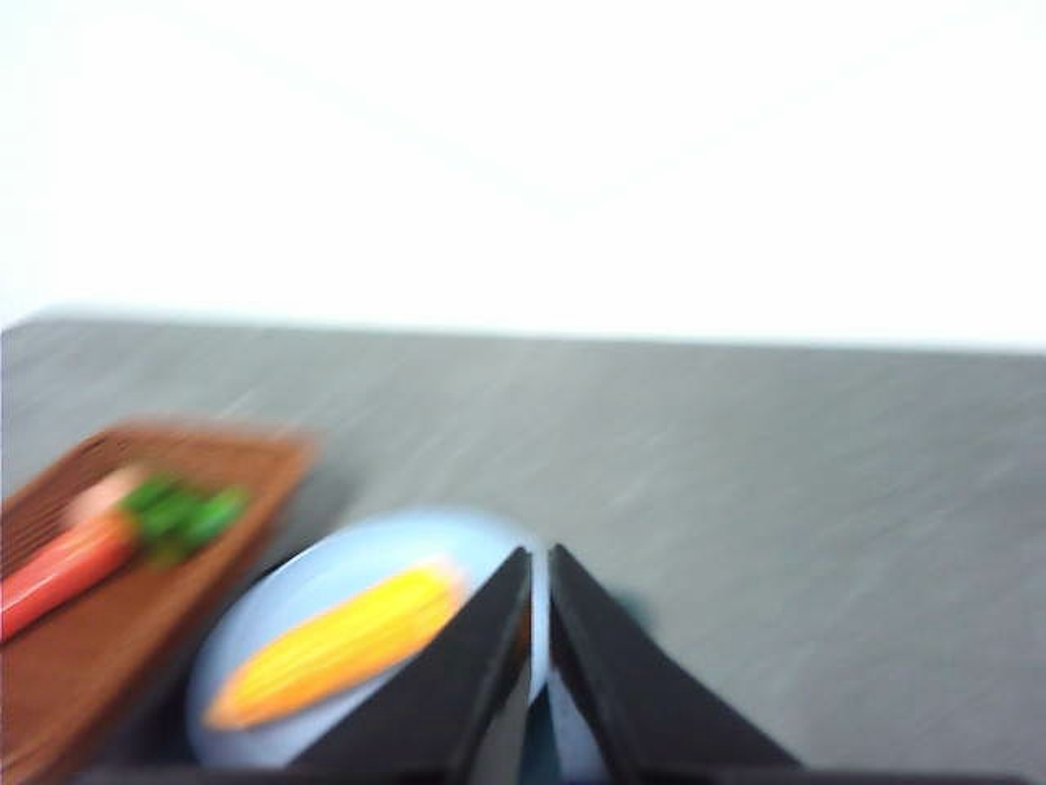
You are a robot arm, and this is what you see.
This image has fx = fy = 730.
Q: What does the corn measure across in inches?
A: 1.7
